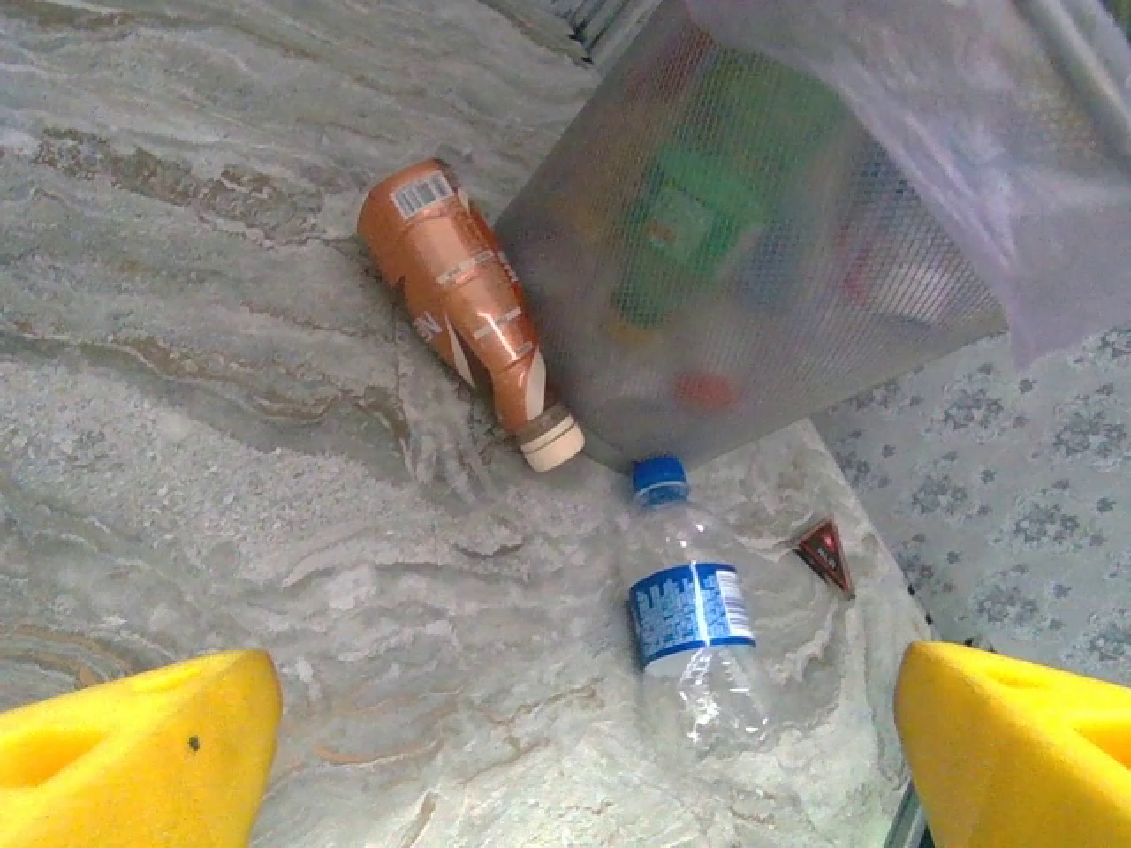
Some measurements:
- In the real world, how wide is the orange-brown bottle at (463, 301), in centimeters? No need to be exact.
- 5 centimeters.
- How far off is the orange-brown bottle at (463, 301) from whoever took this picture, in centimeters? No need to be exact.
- 34 centimeters.
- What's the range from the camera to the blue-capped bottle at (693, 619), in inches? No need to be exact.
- 13 inches.
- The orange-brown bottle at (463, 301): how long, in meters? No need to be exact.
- 0.16 meters.
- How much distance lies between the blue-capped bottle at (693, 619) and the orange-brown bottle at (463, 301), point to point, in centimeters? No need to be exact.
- 19 centimeters.
